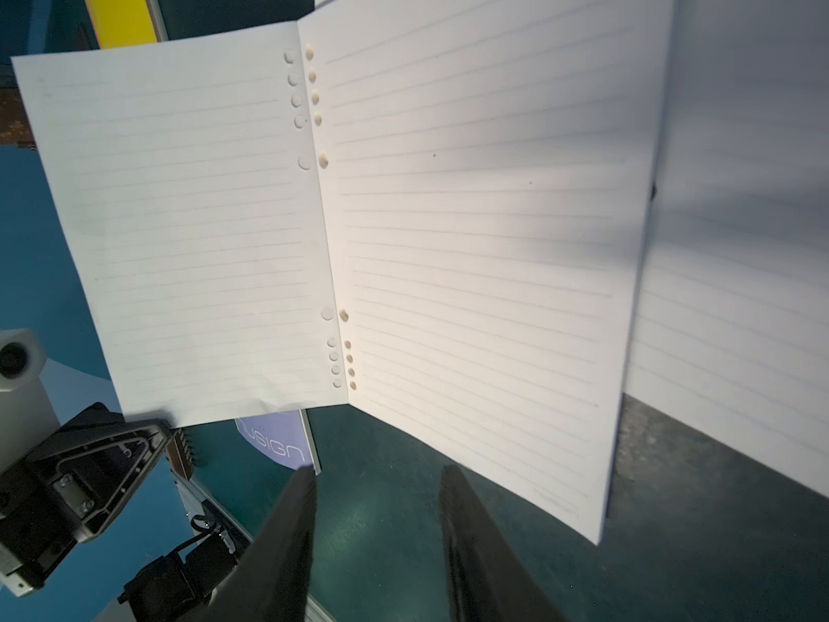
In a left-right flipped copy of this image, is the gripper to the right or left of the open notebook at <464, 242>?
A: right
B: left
A: right
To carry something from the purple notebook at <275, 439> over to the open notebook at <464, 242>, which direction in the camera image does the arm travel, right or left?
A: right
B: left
A: right
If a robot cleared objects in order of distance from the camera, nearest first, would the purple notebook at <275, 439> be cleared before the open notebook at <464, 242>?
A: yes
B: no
B: no
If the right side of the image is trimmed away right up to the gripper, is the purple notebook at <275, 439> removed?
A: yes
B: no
B: no
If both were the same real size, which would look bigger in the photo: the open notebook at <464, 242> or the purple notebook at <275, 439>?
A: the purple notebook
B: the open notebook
B: the open notebook
